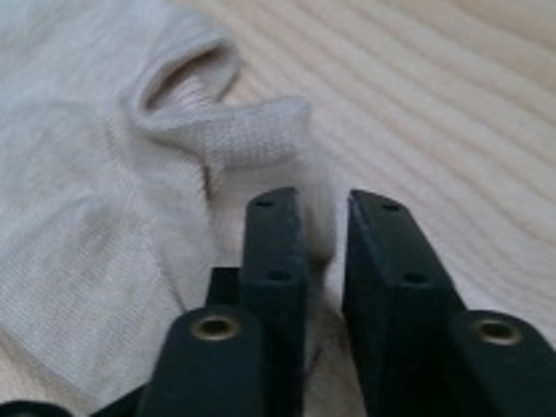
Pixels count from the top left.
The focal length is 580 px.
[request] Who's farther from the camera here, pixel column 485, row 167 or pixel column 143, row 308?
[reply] Of pixel column 485, row 167 and pixel column 143, row 308, the one farther from the camera is pixel column 485, row 167.
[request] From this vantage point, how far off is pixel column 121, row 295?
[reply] Pixel column 121, row 295 appears at a camera distance of 9.8 centimetres.
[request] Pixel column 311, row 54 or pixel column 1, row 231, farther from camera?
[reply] Given pixel column 311, row 54 and pixel column 1, row 231, the farther one from the lens is pixel column 311, row 54.
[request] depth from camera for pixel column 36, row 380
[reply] Pixel column 36, row 380 has a depth from the camera of 9.4 centimetres.
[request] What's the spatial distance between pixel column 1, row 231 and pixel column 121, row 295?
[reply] Measured in 3D, the distance from pixel column 1, row 231 to pixel column 121, row 295 is 2.7 centimetres.
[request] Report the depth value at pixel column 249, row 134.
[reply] Relative to the camera, pixel column 249, row 134 sits at a depth of 11.0 centimetres.
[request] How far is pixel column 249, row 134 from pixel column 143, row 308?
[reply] A string stretched from pixel column 249, row 134 to pixel column 143, row 308 would measure 3.8 centimetres.
